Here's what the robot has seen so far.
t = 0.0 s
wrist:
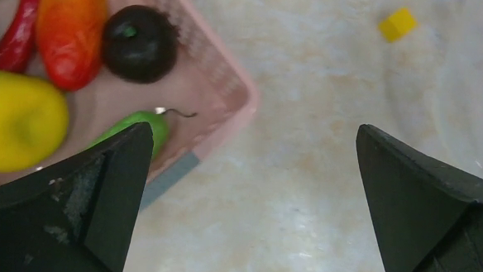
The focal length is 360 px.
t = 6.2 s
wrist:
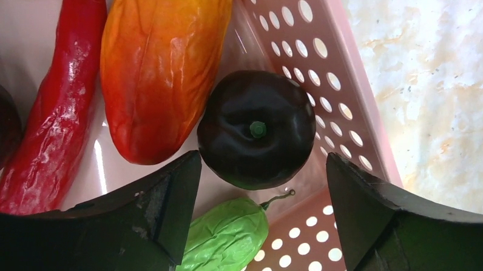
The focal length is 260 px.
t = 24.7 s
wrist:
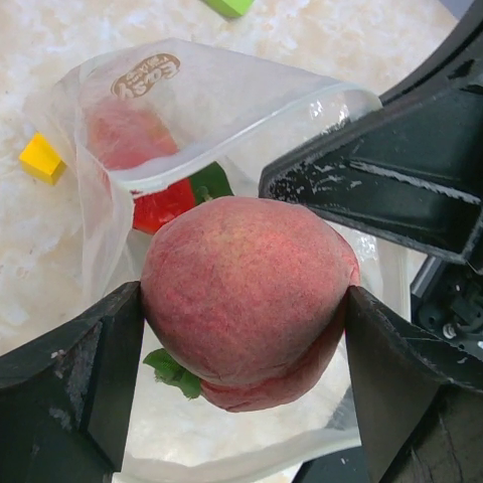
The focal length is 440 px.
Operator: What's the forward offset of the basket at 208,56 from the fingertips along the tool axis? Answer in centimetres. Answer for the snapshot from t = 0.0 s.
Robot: 12.4 cm.
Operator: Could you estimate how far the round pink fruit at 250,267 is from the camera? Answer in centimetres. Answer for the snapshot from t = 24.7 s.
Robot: 12.3 cm.
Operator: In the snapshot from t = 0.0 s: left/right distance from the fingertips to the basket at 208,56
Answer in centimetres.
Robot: 3.5 cm left.
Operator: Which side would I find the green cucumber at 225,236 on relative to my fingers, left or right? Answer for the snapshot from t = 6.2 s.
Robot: Left.
